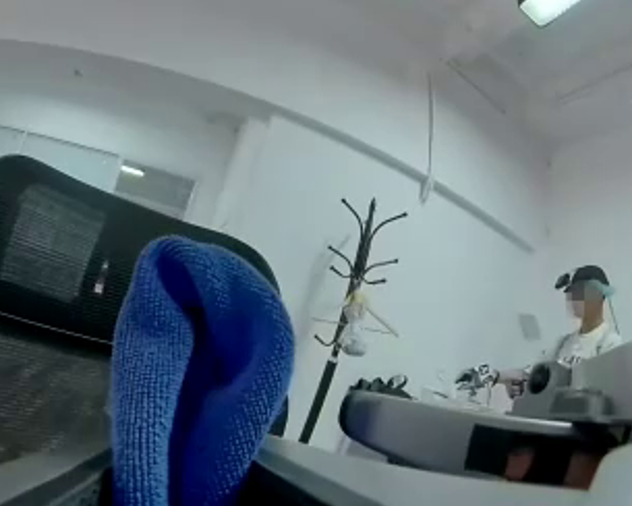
**What depth would a depth sensor at the camera report for the spot at (316, 38)?
A) 1.87 m B) 2.76 m**
A)

**Along the viewing direction, how far away is the spot at (289, 486)?
A) 0.07 m B) 0.05 m**
A)

**What's the z-distance of the spot at (334, 363) from the camera?
A) 1.41 m B) 3.02 m C) 13.85 m D) 6.46 m**
A)

**Would you say the spot at (164, 225) lies more than 0.6 m from where the camera is?
A) Yes B) No**
B)

**How far from the camera would you say the spot at (160, 156) is?
A) 5.05 m B) 3.20 m**
B)

**What depth does the camera see the spot at (396, 25) at?
A) 1.09 m B) 2.20 m**
B)

**how far away is the spot at (374, 378) from the camera in this shot
A) 0.84 m B) 1.23 m C) 0.57 m D) 1.81 m**
D)

**What's the 3D distance the spot at (374, 378) to the spot at (164, 225)?
A) 0.95 m B) 0.53 m C) 1.72 m D) 0.29 m**
C)

